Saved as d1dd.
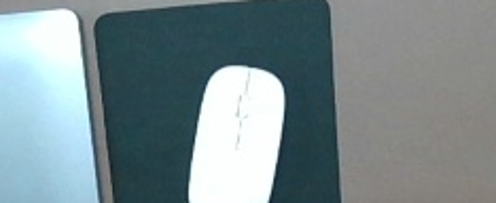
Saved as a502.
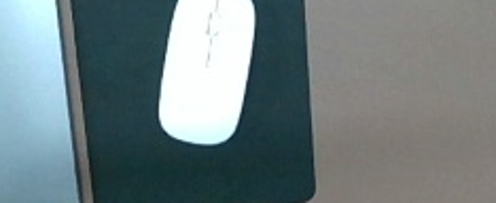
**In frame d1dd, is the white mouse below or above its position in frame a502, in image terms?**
Below

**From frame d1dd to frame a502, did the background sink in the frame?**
No

